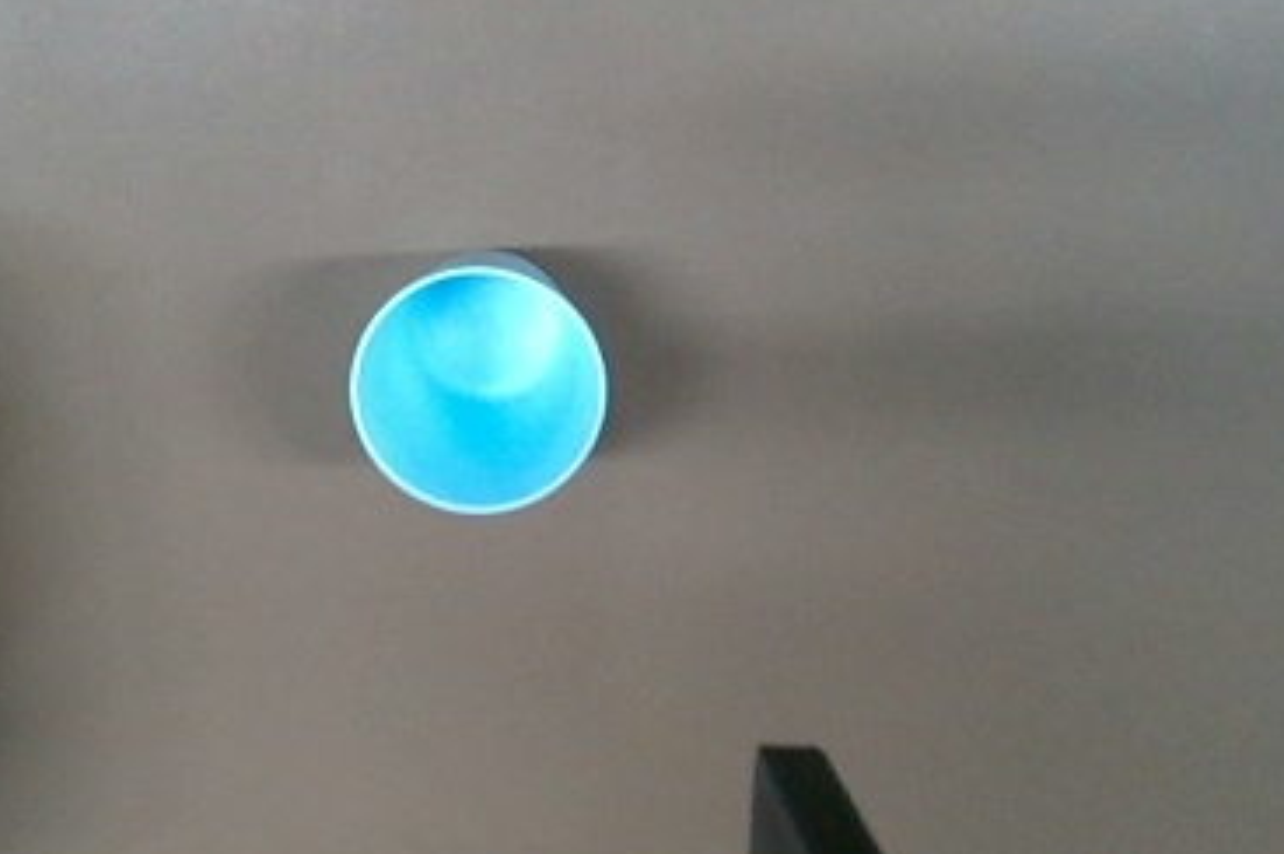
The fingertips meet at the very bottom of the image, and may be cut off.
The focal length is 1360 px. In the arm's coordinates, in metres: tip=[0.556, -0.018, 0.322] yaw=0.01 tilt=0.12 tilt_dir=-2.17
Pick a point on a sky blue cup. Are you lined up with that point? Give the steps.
Sky blue cup: at (481, 379)
Going straight down, the gripper lands at: (474, 312)
Error right in the image ≈ 0.002 m
Error up in the image ≈ -0.024 m
Image right, in the arm's axes = (cos(yaw), sin(yaw)) = (cos(0.01), sin(0.01)) = (1.000, 0.010)
Image up, in the arm's axes = (-sin(yaw), cos(yaw)) = (-0.010, 1.000)
Move = error right * image right + error up * image up = 0.002 * (1.000, 0.010) + (-0.024) * (-0.010, 1.000) = (0.002, -0.024) m
Target = tip + move = (0.556, -0.018) + (0.002, -0.024) = (0.558, -0.042) m
Length of the move = sqrt(0.002^2 + (-0.024)^2) = 0.024 m
Lined up (within 0.02 m)? 0.024 >= 0.02, so no
